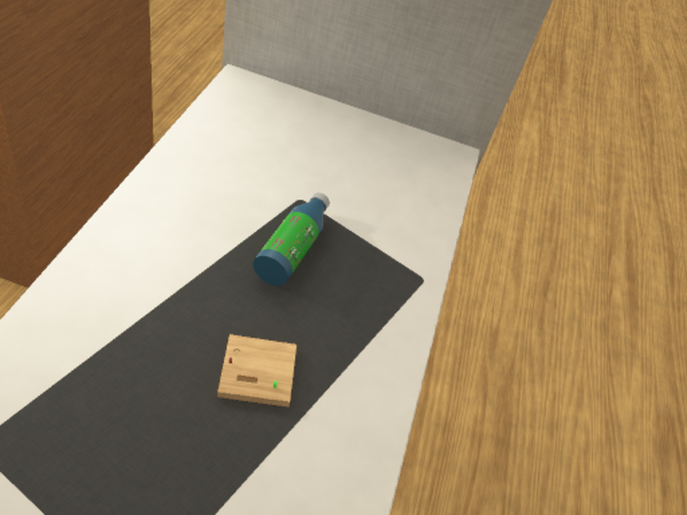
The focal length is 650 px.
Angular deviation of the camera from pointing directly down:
44°
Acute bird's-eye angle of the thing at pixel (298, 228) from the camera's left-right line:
67°
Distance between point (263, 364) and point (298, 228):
21 cm
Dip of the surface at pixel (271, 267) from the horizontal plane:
89°
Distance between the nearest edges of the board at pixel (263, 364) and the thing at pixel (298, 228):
10 cm
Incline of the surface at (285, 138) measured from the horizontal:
0°
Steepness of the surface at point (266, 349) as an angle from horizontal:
0°
